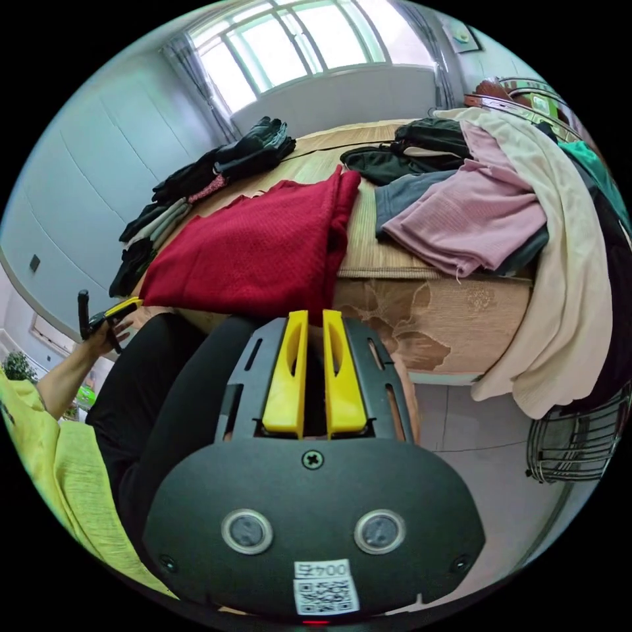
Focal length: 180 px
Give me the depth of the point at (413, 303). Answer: 8 in
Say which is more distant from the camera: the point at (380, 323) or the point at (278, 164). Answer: The point at (278, 164)
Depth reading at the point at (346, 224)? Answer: 10 in
